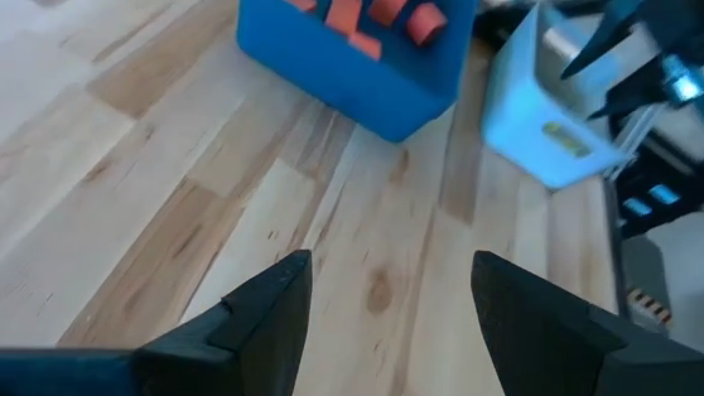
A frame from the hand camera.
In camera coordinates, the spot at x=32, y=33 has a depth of 265 mm.
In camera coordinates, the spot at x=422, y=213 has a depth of 341 mm.
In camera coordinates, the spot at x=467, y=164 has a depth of 400 mm.
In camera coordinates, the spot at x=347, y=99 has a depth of 339 mm.
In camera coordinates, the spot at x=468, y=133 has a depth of 427 mm.
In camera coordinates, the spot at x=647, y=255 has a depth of 2092 mm.
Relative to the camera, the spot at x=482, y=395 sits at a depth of 283 mm.
